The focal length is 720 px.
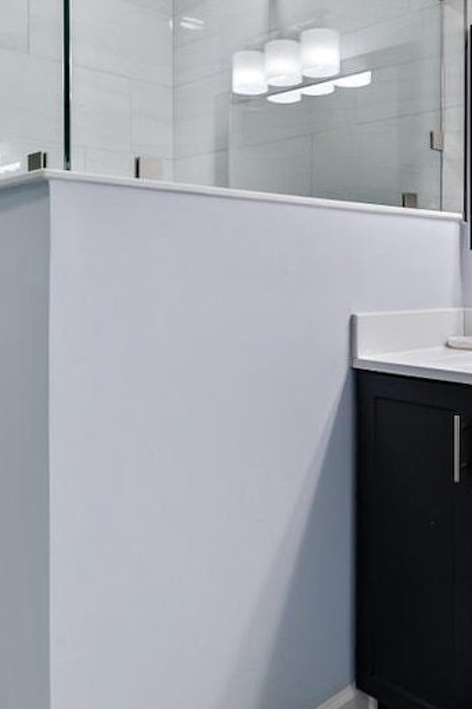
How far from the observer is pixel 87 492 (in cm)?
121

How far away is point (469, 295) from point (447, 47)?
0.73 m

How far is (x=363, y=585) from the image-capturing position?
1.71m

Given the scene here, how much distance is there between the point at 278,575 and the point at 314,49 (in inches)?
47.2

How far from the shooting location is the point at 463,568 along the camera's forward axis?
1479mm

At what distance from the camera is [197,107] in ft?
4.83

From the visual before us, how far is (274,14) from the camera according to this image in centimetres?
157

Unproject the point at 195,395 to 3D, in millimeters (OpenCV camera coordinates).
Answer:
(-70, 70, 1344)

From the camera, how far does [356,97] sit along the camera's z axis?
175cm

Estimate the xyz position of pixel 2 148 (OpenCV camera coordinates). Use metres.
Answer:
(-0.44, -0.39, 1.36)

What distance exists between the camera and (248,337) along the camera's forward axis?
1.42 metres

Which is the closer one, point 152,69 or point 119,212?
point 119,212

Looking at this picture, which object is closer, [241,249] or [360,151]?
[241,249]

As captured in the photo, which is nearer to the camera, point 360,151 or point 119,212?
point 119,212

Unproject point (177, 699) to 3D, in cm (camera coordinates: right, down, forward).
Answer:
(-10, 61, 138)

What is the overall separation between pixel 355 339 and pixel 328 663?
2.37 feet

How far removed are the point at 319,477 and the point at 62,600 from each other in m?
0.63

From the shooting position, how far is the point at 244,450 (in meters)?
1.45

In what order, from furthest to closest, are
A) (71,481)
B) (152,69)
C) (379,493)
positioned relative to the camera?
(379,493), (152,69), (71,481)

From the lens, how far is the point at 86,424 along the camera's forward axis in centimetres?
119

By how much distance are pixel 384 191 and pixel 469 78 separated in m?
0.50

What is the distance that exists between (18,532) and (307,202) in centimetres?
83

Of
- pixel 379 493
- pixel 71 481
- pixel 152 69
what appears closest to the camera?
pixel 71 481
